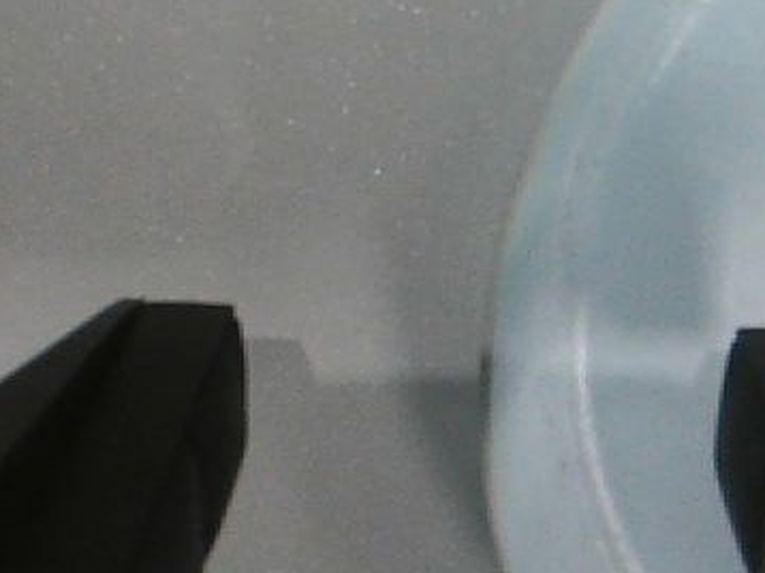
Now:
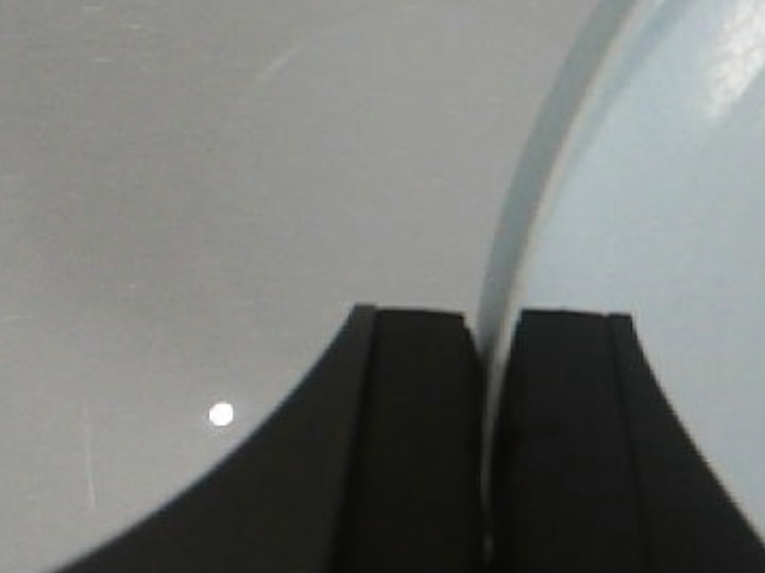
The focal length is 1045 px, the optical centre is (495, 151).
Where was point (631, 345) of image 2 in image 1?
on the gripper
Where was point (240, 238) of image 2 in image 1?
out of view
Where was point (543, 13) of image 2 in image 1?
out of view
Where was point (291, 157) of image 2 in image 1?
out of view
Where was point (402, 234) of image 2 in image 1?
out of view
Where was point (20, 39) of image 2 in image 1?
out of view
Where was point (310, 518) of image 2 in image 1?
on the gripper
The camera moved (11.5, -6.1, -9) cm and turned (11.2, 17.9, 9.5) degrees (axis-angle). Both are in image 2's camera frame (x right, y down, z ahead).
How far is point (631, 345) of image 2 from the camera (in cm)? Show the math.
In image 1: it moves with the camera, so can't triangulate
Depth ≈ 10.7 cm
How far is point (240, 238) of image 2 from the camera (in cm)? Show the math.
In image 1: out of view, so can't triangulate
Depth ≈ 25.9 cm
